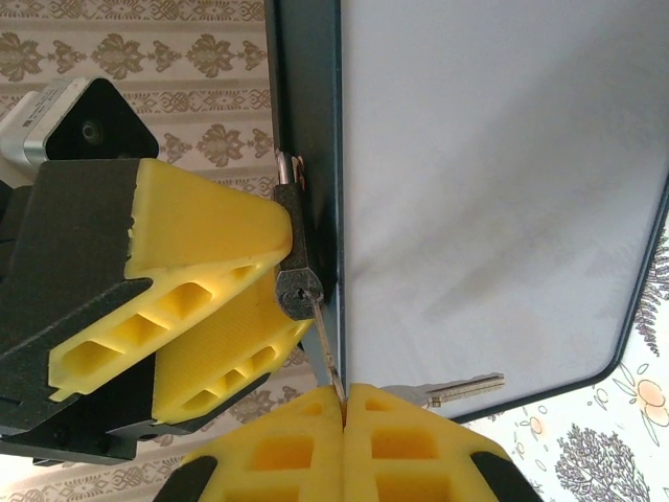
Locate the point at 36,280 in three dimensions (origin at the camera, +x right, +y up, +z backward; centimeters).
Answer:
(-6.3, -0.6, -8.4)

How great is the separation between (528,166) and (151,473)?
2.293 feet

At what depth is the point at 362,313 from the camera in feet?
0.38

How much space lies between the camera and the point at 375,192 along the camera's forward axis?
0.327ft

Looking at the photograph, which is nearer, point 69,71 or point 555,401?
point 555,401

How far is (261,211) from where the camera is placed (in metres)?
0.10

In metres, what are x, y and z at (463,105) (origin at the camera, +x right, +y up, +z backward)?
(0.030, 0.034, -0.096)

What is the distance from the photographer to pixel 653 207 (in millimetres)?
136

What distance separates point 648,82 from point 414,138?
2.82 inches

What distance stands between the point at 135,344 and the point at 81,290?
0.064 feet

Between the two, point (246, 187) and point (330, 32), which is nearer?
point (330, 32)

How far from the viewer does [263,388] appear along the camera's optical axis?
65.9 centimetres

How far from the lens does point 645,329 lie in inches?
6.22

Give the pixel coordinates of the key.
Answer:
(326, 356)

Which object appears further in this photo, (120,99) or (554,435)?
(554,435)

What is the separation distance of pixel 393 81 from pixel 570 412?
0.635 ft

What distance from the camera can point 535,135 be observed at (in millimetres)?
106

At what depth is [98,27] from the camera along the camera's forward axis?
1.975ft
